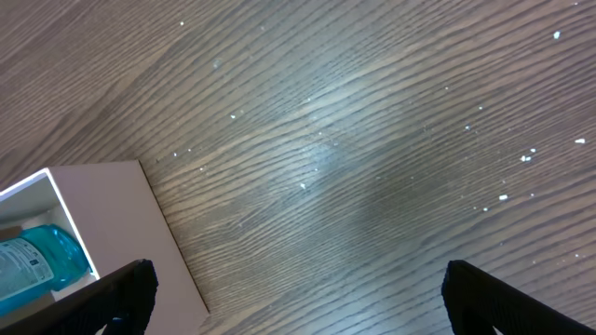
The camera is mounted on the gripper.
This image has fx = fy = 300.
Left or right of the claw is the bottle?
=> Pretty sure it's left.
What depth would a depth sensor at the camera report for the bottle in m? Round it.
=> It's about 0.31 metres away.
